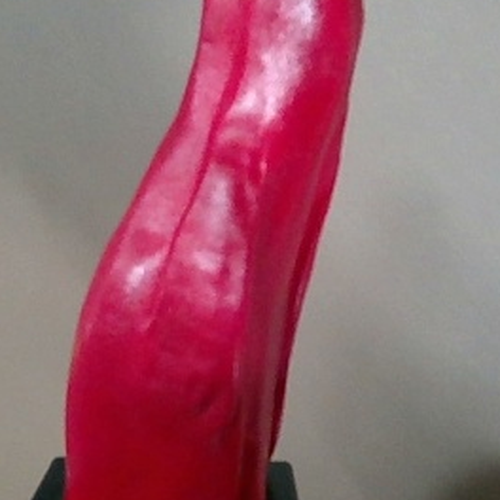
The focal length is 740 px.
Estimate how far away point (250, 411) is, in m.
0.111
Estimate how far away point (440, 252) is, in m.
0.295
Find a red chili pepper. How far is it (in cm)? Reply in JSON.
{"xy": [196, 296], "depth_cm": 10.5}
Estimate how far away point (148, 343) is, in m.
0.106
